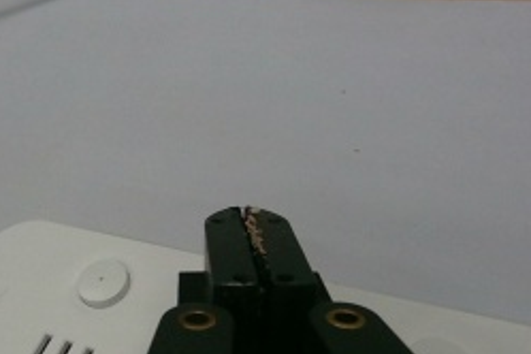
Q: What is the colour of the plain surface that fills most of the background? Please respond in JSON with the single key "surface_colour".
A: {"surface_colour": "grey"}
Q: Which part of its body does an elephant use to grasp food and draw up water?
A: An elephant uses its trunk to grasp food and draw up water.
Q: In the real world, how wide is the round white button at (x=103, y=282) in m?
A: 0.015 m
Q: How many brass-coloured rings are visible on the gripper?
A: There are two brass-coloured rings visible on the gripper.
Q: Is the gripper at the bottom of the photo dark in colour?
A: Yes, it is.
